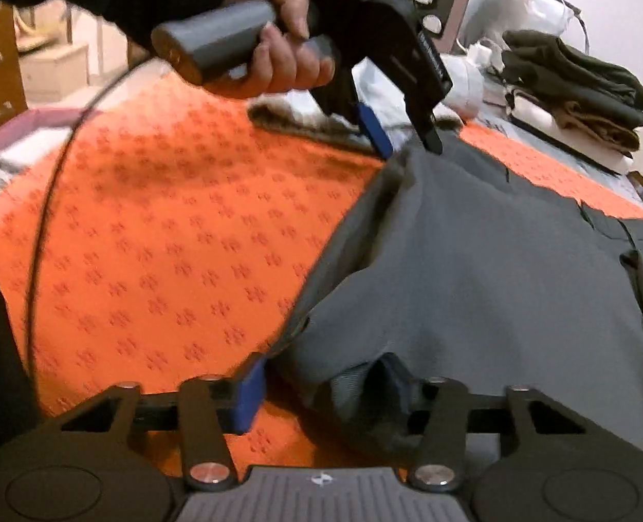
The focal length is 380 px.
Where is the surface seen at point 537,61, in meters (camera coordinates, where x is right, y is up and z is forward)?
(0.366, 0.343, 0.515)

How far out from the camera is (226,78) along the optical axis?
20.9 centimetres

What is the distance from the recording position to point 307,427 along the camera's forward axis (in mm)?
159

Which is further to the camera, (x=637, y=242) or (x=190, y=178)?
(x=637, y=242)

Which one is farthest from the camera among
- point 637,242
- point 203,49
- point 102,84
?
point 102,84

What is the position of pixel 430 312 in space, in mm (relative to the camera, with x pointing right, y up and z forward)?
(56, -26, 190)

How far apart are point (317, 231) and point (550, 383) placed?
174 millimetres

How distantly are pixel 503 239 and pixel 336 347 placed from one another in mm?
172

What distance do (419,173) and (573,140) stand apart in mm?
504

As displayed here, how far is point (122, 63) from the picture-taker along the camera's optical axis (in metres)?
2.474

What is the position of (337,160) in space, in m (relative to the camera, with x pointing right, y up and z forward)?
(0.014, 0.089, 0.333)

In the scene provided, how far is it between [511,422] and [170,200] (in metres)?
0.246

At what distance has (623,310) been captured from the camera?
8.73 inches

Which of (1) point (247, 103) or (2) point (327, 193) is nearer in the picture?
(2) point (327, 193)

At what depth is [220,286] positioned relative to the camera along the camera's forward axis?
0.207m

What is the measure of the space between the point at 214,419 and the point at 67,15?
131.34 inches

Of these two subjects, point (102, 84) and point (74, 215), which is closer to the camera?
point (74, 215)

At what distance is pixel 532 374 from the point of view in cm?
17.5

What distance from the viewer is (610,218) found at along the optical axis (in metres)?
0.342

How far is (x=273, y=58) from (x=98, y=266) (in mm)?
163

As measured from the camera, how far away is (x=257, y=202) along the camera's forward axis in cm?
26.9

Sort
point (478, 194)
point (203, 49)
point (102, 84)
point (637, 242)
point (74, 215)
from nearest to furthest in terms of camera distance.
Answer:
point (203, 49), point (74, 215), point (478, 194), point (637, 242), point (102, 84)

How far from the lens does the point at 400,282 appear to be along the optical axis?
0.594 ft
